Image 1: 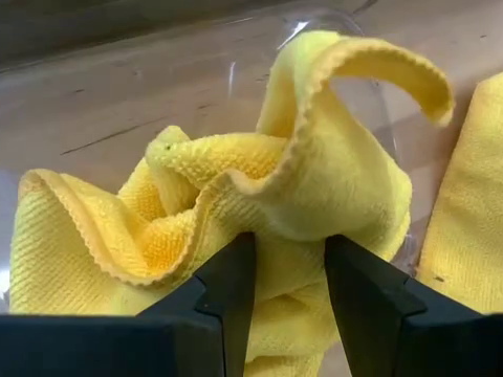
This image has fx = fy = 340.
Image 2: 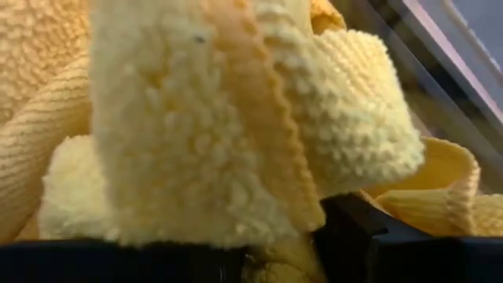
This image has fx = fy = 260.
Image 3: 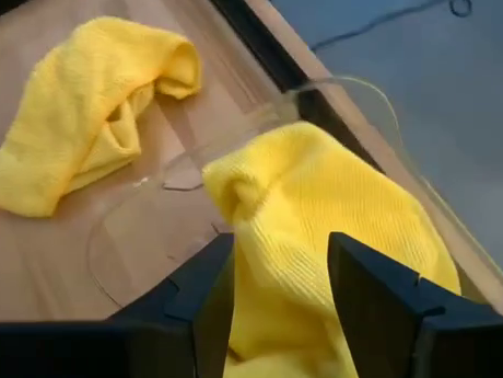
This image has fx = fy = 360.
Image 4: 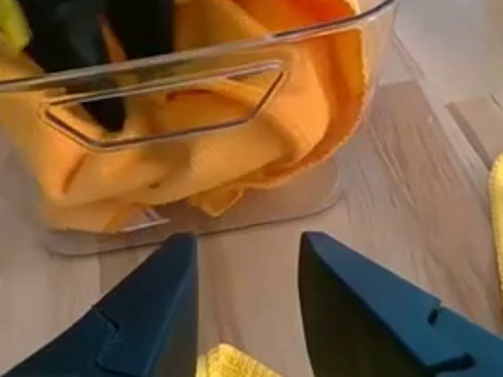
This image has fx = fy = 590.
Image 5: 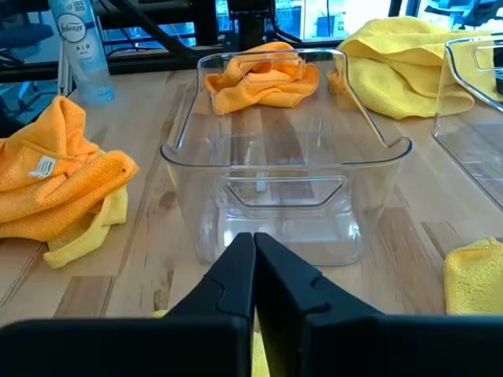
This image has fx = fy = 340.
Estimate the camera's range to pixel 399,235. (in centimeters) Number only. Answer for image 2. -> 5.9
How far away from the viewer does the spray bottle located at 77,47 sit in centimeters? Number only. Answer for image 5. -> 49.5
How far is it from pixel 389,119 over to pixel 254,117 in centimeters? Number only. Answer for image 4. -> 11.8
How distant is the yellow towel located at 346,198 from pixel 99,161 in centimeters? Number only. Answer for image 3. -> 18.7
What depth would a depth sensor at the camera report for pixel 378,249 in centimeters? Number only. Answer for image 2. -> 5.6
